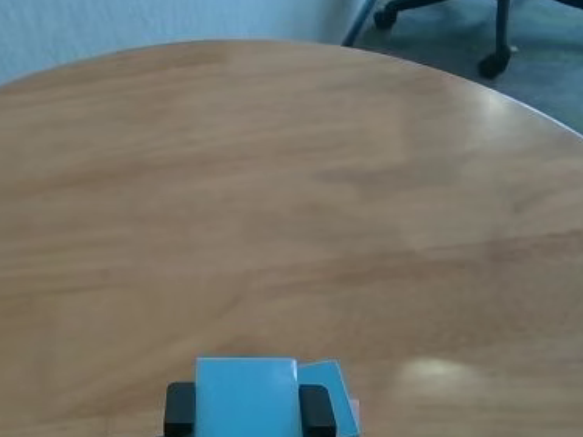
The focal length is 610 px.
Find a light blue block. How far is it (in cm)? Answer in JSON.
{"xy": [249, 426], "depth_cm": 16.6}
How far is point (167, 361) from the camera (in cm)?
30.3
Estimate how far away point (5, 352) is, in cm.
31.9
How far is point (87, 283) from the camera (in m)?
0.341
